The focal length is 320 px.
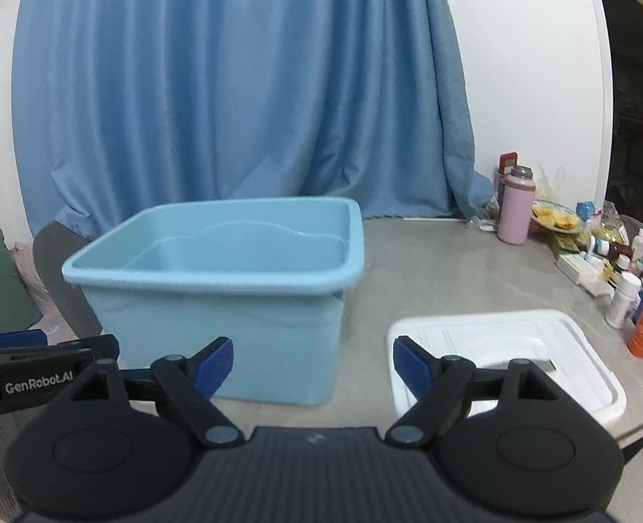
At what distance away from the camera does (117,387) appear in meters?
0.07

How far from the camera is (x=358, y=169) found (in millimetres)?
775

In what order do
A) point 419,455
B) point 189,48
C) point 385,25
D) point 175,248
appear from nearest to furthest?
point 419,455 < point 175,248 < point 385,25 < point 189,48

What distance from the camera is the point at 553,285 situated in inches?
19.95

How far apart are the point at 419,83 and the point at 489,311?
1.921 ft

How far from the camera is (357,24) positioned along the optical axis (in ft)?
2.10

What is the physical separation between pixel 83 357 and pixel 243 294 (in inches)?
5.08

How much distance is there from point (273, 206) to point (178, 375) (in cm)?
36.3

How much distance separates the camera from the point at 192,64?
730 millimetres

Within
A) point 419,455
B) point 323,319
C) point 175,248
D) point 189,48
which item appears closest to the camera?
point 419,455

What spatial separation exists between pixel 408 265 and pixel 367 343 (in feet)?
0.84

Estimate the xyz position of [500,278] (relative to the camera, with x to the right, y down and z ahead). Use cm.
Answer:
(34.9, 3.2, 54.4)

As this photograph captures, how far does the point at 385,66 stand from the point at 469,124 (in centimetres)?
26.4

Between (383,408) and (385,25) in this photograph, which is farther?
(385,25)

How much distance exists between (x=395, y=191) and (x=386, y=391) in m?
0.65

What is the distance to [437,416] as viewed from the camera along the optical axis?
6.1 centimetres

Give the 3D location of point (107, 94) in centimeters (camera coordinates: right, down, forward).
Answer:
(-64.8, -51.6, 69.7)

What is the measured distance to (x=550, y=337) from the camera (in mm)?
365

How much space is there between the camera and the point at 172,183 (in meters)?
0.82

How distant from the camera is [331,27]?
0.63m

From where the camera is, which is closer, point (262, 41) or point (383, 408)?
point (383, 408)

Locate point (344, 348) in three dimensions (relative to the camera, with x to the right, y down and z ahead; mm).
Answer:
(31, 115, 405)

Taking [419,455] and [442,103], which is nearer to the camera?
[419,455]
